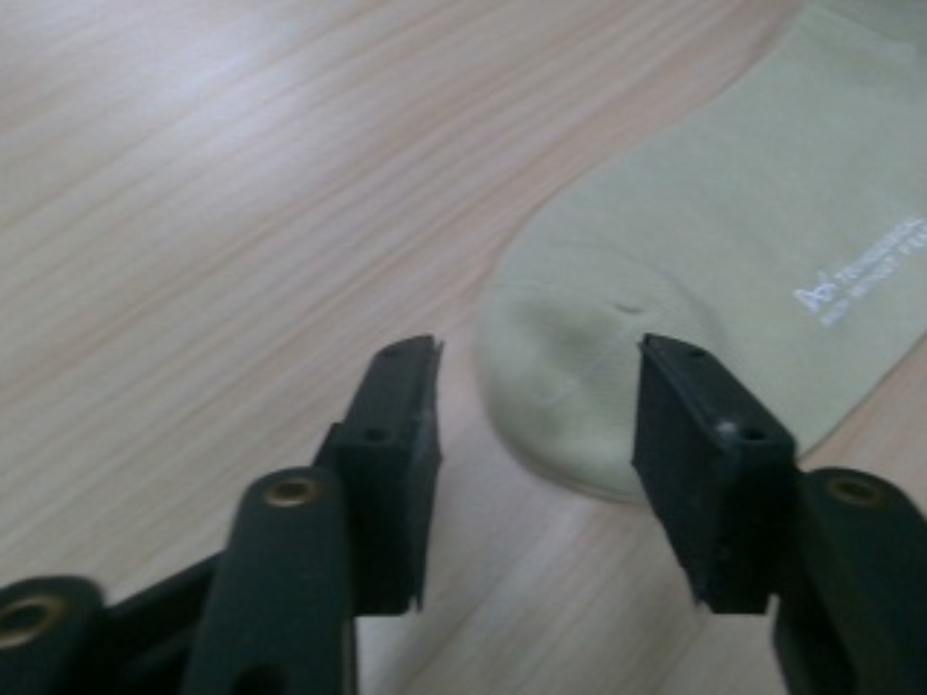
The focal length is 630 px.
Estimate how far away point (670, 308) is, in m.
0.15
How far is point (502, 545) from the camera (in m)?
0.12
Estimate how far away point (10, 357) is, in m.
0.14
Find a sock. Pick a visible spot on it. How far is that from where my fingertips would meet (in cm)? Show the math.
Where the fingertips would meet: at (531, 389), depth ≈ 11.4 cm
Sock: at (783, 236), depth ≈ 15.8 cm
Forward = object depth - fingertip depth = 15.8 - 11.4 = 4.4 cm
Right of the fingertips ≈ 6.7 cm
Down from the fingertips ≈ -3.6 cm
Distance = sqrt(forward^2 + right^2 + down^2) = sqrt(4.4^2 + 6.7^2 + (-3.6)^2) = 8.8 cm
